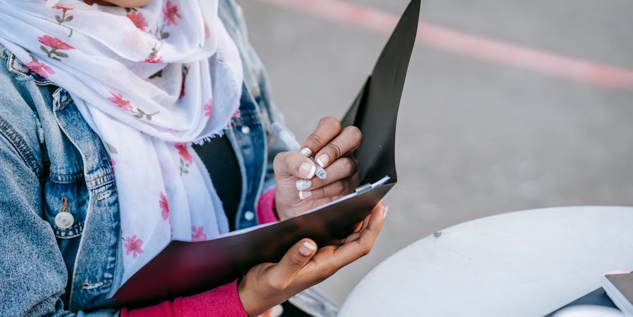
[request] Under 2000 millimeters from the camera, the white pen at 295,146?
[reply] yes
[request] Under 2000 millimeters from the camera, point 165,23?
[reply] yes
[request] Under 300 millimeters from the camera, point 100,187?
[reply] no
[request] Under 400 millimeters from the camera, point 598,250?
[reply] no
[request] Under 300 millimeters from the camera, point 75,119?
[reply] no
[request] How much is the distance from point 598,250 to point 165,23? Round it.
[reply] Looks like 44 centimeters.
